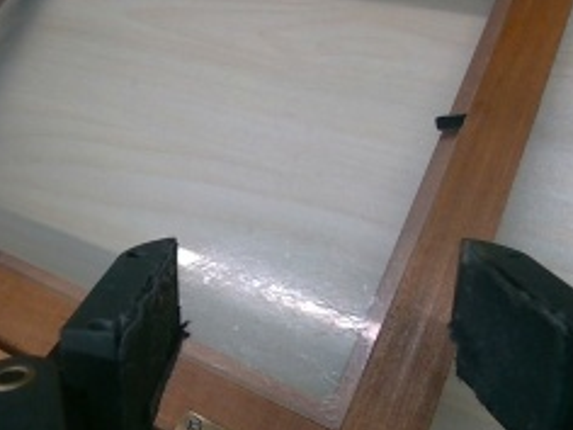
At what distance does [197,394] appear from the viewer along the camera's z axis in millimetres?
129

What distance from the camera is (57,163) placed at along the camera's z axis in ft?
0.756

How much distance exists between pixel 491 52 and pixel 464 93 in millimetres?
17

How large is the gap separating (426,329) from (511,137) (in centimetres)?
5.9

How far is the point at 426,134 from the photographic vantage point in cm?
18.6

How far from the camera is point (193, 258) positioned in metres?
0.196

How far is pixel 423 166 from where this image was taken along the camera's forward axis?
183 mm

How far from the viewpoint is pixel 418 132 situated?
0.616ft

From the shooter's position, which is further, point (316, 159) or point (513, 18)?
point (316, 159)

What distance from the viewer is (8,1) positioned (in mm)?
277

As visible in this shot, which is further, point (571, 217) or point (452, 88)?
point (452, 88)

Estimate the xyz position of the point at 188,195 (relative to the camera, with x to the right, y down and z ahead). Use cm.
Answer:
(-3.8, -0.7, 20.6)

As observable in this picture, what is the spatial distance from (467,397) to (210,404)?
79 millimetres

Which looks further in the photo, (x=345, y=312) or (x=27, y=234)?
(x=27, y=234)

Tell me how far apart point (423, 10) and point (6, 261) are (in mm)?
173

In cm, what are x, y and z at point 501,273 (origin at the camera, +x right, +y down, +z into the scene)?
(3.3, 0.9, 8.3)

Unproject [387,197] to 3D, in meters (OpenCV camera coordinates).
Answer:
(0.034, -0.006, 0.183)

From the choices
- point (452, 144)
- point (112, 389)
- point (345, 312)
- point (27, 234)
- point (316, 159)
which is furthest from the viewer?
point (27, 234)

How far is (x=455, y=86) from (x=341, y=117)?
0.041 meters

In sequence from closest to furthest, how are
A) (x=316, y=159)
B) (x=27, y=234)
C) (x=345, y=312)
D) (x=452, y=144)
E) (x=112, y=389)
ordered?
(x=112, y=389), (x=452, y=144), (x=345, y=312), (x=316, y=159), (x=27, y=234)

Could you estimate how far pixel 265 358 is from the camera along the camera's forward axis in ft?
0.577

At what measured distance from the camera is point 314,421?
0.122 meters
